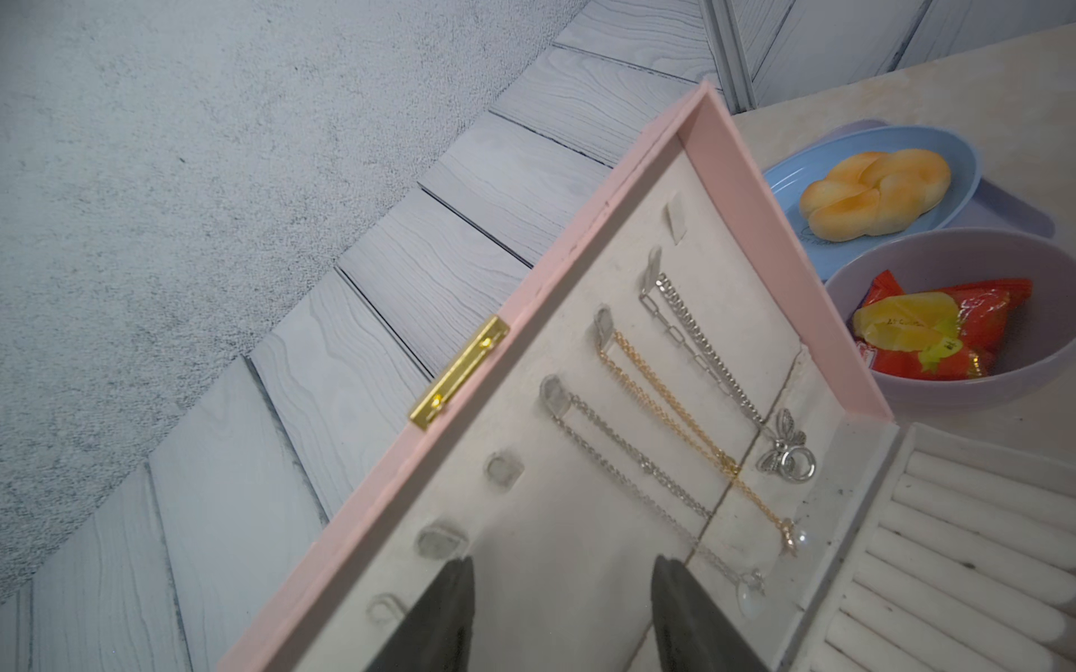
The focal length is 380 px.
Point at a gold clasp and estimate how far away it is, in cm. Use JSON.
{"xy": [491, 332], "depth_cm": 9.2}
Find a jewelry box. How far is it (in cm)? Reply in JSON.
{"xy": [536, 474], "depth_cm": 10.7}
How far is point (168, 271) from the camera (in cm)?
32.4
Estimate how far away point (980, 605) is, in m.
0.15
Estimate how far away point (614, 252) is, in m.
0.12
